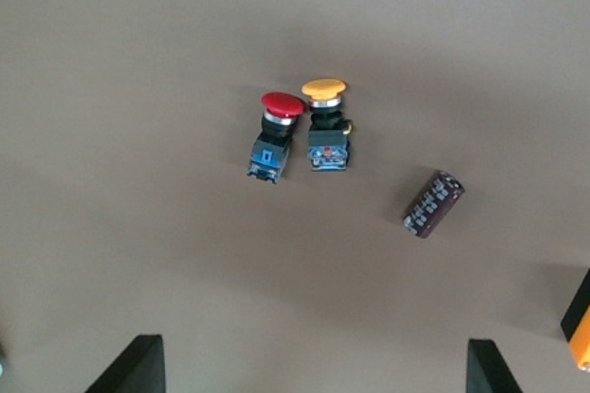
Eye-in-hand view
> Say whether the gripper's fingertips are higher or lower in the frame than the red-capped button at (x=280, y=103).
In the frame, the gripper's fingertips appear lower than the red-capped button at (x=280, y=103).
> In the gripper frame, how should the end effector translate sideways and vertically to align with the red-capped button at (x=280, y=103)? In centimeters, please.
The gripper should go 5.1 cm left and 7.7 cm up.
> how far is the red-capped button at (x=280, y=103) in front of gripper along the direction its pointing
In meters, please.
Roughly 0.304 m ahead of the tips.
